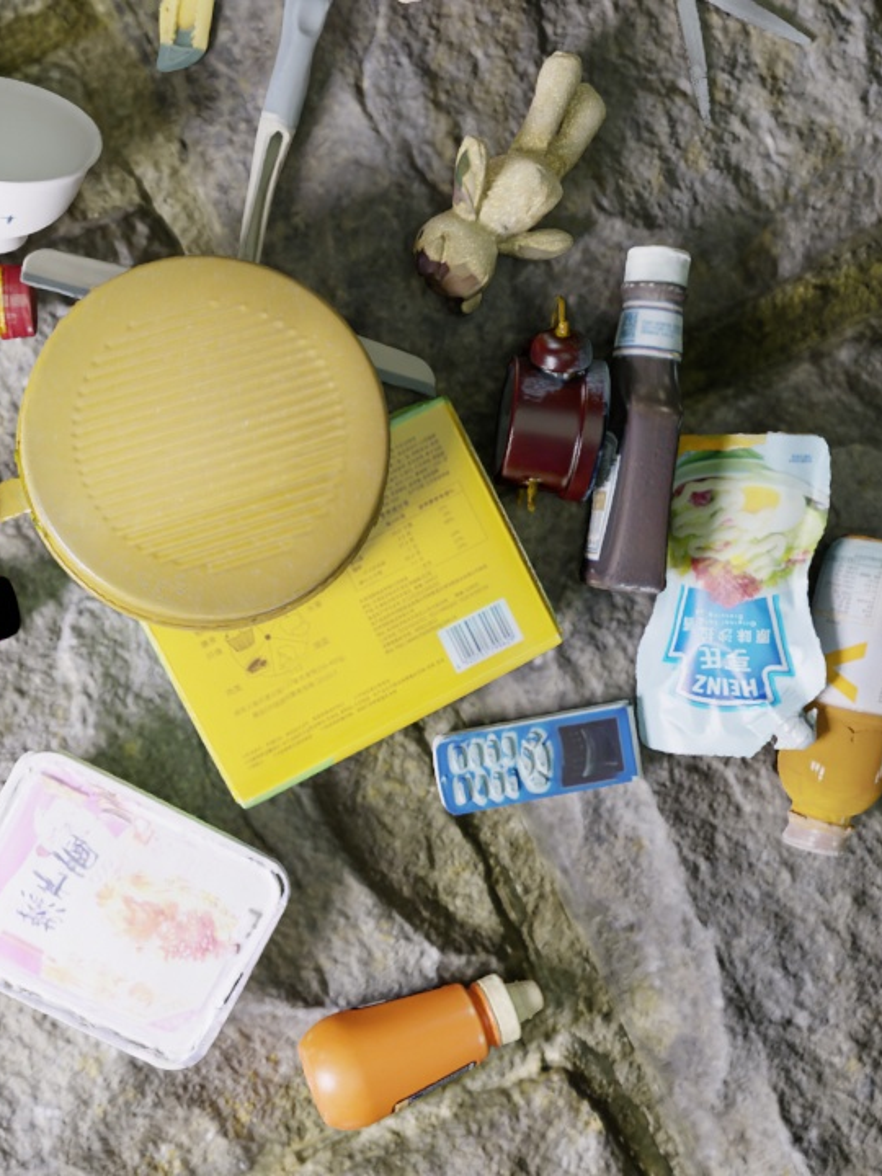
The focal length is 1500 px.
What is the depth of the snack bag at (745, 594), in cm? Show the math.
Edges: (737, 434), (727, 757)
Physical span ≈ 19.0 cm
Span in the image = √((737 − 727)² + (757 − 434)²) = 323 px
Depth = focal length × physical span ÷ span in the image = 1500 × 19.0 ÷ 323 = 88.2 cm
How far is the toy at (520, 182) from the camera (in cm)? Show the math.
Edges: (421, 274), (604, 102)
Physical span ≈ 14.3 cm
Span in the image = √((604 − 421)² + (274 − 102)²) = 251 px
Depth = focal length × physical span ÷ span in the image = 1500 × 14.3 ÷ 251 = 85.5 cm
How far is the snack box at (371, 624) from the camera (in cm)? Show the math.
Edges: (173, 688), (505, 512)
Physical span ≈ 21.4 cm
Span in the image = √((505 − 173)² + (688 − 512)²) = 376 px
Depth = focal length × physical span ÷ span in the image = 1500 × 21.4 ÷ 376 = 85.4 cm
